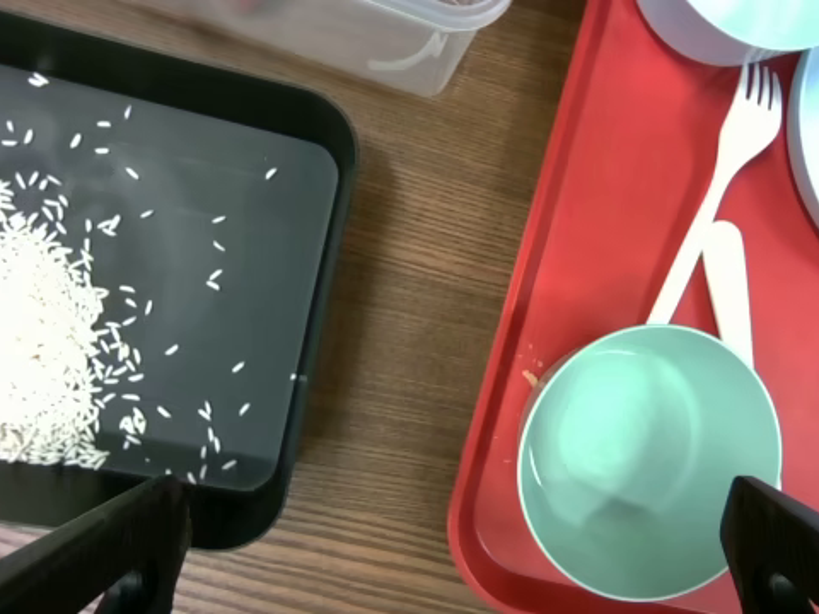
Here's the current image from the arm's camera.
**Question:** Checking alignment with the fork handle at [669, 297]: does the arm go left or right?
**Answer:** Right

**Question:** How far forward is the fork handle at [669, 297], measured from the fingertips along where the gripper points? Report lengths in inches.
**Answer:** Approx. 7.2 inches

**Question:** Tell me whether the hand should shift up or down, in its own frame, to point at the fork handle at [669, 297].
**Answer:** Down

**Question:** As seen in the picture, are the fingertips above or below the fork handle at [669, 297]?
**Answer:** Below

